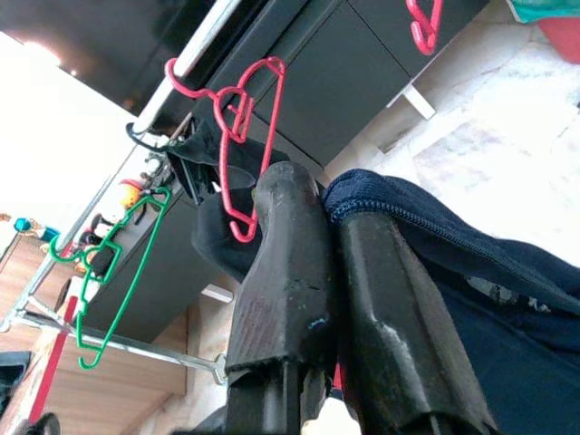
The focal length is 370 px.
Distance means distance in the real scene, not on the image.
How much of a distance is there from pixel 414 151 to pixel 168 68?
2.870ft

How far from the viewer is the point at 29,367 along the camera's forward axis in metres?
0.899

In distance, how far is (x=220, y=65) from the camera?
3.341ft

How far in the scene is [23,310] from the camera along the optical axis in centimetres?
72.7

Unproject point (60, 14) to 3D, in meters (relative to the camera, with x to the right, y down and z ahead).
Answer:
(-0.571, -0.499, 0.900)

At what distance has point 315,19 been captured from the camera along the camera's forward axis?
2.704 ft

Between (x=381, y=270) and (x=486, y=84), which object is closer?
(x=381, y=270)

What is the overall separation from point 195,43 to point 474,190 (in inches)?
30.37

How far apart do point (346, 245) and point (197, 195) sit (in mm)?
428

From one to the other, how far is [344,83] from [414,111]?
405mm

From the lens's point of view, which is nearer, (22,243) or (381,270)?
(381,270)

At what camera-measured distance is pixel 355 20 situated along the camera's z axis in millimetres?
826

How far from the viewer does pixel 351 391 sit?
62 mm

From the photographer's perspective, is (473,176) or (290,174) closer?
(290,174)

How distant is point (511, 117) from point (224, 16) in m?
0.825

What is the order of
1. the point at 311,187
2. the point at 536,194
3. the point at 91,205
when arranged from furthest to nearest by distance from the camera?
the point at 536,194, the point at 91,205, the point at 311,187

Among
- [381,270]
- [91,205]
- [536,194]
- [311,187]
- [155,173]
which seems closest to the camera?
[381,270]

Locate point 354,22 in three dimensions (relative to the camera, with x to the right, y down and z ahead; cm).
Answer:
(14.5, -44.0, 82.8)

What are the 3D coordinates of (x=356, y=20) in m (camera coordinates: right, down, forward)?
(0.149, -0.444, 0.827)

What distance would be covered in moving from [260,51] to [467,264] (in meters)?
0.976

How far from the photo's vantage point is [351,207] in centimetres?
7.6

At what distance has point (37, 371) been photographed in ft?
2.630

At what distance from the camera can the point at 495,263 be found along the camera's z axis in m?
0.100
